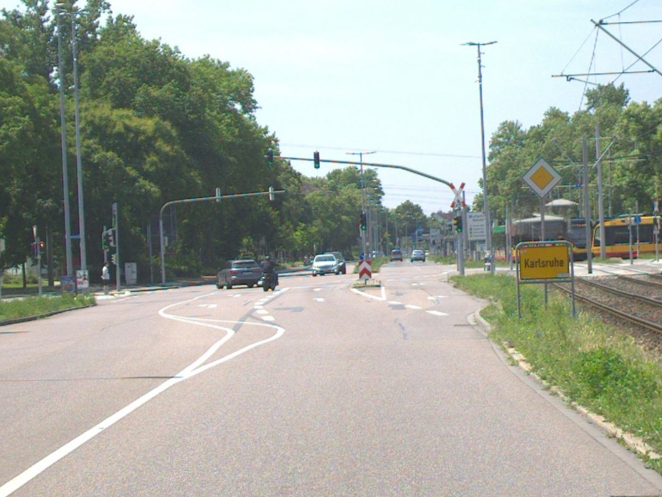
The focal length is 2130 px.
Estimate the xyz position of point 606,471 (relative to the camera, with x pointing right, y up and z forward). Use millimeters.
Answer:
(1986, -1598, 15341)

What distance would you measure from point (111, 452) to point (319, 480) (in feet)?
8.15

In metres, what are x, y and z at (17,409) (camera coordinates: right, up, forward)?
(-3.11, -1.59, 21.27)

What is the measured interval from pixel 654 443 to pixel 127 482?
4602mm

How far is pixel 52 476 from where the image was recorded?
49.1 ft

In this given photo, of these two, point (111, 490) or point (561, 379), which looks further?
point (561, 379)

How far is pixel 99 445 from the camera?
1733cm

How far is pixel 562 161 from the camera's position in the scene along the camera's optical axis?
41445mm

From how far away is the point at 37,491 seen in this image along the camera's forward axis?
45.9 feet

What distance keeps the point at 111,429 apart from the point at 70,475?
349cm

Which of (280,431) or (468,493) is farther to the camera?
(280,431)

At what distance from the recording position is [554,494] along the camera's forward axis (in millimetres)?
13805

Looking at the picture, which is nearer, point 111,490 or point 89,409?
point 111,490

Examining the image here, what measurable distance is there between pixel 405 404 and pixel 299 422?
2554mm

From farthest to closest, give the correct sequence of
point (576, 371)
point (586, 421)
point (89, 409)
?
point (576, 371)
point (89, 409)
point (586, 421)

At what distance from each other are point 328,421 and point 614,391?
2.81 meters

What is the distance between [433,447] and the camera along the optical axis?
1712 centimetres

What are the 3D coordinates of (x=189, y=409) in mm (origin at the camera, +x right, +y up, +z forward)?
(-1389, -1572, 20995)

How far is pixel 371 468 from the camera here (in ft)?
50.9

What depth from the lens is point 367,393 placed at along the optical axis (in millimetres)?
23473

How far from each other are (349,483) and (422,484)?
503 millimetres

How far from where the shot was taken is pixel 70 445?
17.3 m

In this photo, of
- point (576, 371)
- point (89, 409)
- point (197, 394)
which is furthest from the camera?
point (576, 371)
